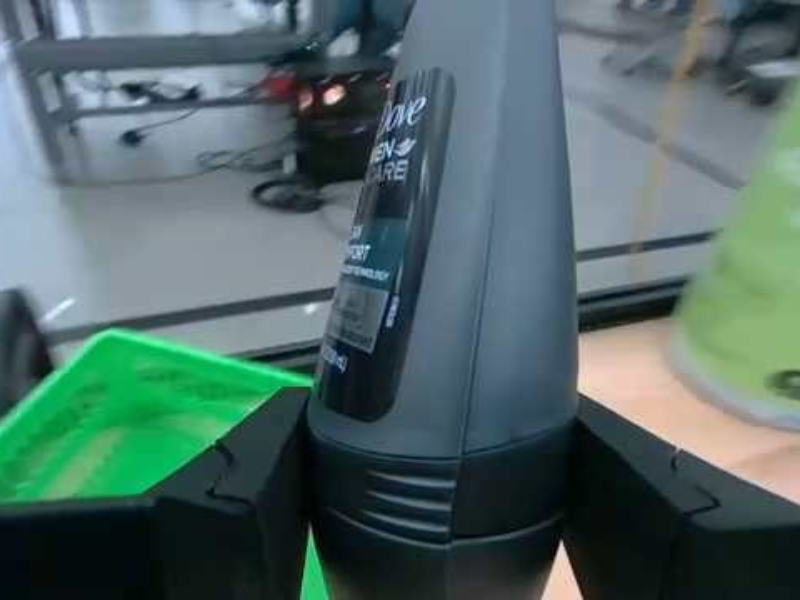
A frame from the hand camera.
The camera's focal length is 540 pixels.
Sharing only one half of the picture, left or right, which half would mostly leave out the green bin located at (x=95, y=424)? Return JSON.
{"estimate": "right"}
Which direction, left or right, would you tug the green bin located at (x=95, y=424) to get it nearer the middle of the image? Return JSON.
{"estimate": "right"}
